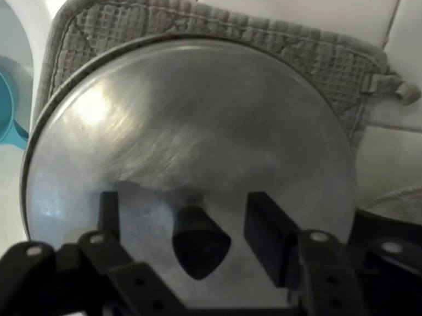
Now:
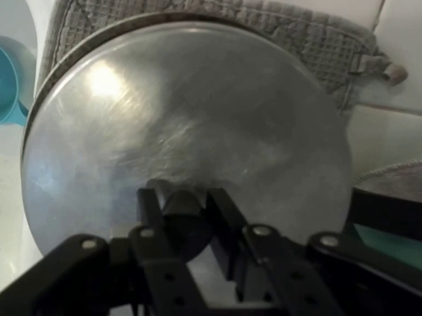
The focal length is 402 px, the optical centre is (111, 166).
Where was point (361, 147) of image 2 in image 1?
[373, 169]
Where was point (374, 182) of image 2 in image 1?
[389, 206]
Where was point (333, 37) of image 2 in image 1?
[343, 57]
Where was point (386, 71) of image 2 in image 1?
[398, 90]
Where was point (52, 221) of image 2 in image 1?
hidden
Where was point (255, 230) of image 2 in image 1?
on the gripper
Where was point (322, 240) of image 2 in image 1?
on the gripper
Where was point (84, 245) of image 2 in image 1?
on the gripper
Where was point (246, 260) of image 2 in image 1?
on the gripper
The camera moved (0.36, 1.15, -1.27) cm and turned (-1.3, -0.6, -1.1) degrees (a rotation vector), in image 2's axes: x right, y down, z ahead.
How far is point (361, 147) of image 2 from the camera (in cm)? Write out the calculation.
Same point in image 1: (373, 169)
Lens distortion: small
Without the rotation = (373, 169) rotated by (1.3, 0.6, 1.1) degrees = (379, 165)
Shift in x = 379 − 361 = 18 px
Pixels from centre = 379 − 111 = 268 px
Depth = (focal length × move right − pixels from centre × move ahead) ÷ shift = (402 × 0.36 − 268 × (-1.27)) ÷ 18 = (144.72 − (-340.36)) ÷ 18 = 485.08 ÷ 18 = 26.9 cm
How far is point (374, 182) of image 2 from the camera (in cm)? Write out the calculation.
Same point in image 1: (389, 206)
Lens distortion: small
Without the rotation = (389, 206) rotated by (1.3, 0.6, 1.1) degrees = (394, 202)
Shift in x = 394 − 374 = 20 px
Pixels from centre = 394 − 111 = 283 px
Depth = (focal length × move right − pixels from centre × move ahead) ÷ shift = (402 × 0.36 − 283 × (-1.27)) ÷ 20 = (144.72 − (-359.41)) ÷ 20 = 504.13 ÷ 20 = 25.2 cm
